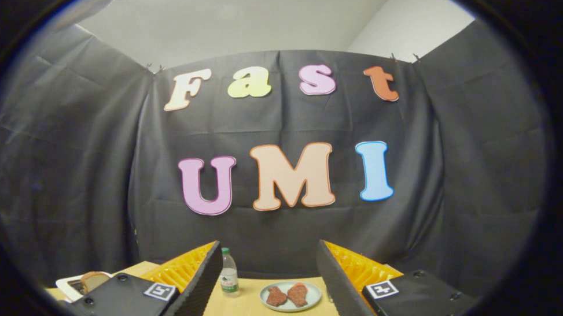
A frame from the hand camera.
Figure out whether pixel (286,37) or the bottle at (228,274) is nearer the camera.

the bottle at (228,274)

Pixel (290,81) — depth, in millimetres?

928 millimetres

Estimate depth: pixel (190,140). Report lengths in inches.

34.6 inches

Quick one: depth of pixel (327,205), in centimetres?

78.4 centimetres

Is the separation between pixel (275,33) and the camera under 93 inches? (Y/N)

Y

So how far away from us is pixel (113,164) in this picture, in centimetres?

72.3 centimetres

